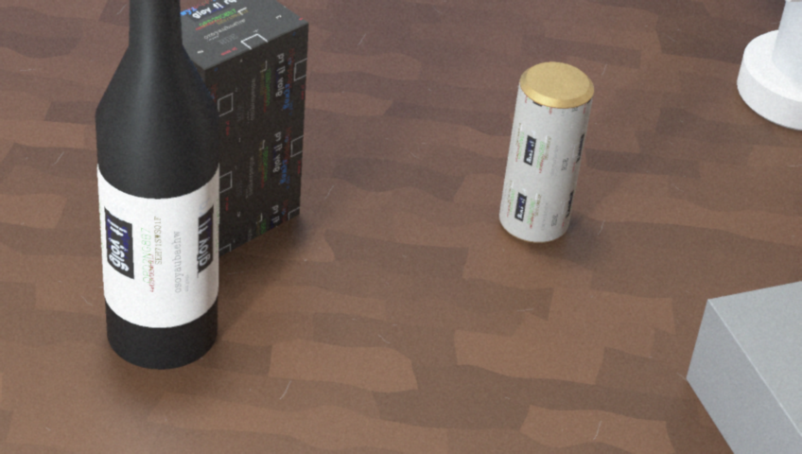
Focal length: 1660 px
camera range to the can at (x=546, y=151): 118 cm
estimated depth of the spot at pixel (x=48, y=282): 117 cm
the spot at pixel (x=727, y=328) distance from lens: 108 cm
front-most of the spot at pixel (x=112, y=255), the spot at pixel (x=508, y=218): the spot at pixel (x=112, y=255)
distance camera to the spot at pixel (x=706, y=238): 127 cm
